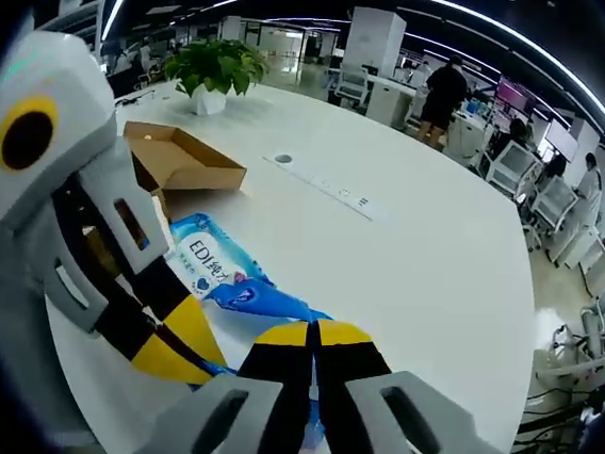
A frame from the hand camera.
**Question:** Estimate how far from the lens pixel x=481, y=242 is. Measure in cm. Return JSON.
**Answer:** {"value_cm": 39.4}

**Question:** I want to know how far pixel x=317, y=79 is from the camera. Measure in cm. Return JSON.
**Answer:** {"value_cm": 438.5}

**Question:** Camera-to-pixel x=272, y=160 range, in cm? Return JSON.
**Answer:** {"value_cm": 50.1}

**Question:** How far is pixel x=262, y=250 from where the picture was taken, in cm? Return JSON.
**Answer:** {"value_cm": 32.0}

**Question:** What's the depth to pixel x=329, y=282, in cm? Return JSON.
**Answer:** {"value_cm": 29.5}

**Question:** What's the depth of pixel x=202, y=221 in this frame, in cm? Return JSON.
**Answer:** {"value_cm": 29.4}

